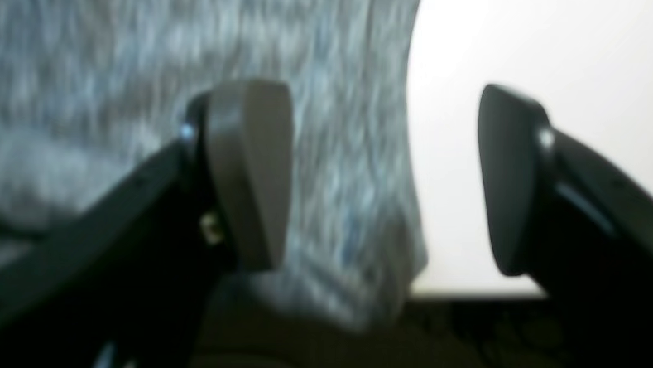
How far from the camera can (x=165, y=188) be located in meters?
0.08

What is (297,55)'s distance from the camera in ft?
0.53

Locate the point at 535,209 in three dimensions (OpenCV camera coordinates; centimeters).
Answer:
(3.8, 0.5, 7.9)

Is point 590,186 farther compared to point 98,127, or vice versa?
point 98,127

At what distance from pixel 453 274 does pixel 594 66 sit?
10.6cm

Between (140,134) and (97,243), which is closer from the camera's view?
(97,243)

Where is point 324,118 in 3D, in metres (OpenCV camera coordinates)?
(0.000, -0.023, 0.161)

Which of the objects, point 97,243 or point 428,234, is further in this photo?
point 428,234

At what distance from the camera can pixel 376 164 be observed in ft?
0.53

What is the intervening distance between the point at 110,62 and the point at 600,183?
6.01 inches

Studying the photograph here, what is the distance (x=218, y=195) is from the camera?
0.09 meters

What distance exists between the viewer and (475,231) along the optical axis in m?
0.17

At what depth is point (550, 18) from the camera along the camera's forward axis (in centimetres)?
17.3

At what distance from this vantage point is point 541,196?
0.08m

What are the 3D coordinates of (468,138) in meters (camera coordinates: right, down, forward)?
(0.055, -0.017, 0.169)

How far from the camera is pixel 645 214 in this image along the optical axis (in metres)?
0.06

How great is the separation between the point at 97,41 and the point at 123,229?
0.373ft

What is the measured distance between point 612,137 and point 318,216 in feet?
0.42

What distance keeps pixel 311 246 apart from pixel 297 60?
0.07 metres

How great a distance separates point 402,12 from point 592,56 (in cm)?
8.5

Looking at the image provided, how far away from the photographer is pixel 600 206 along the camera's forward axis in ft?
0.22
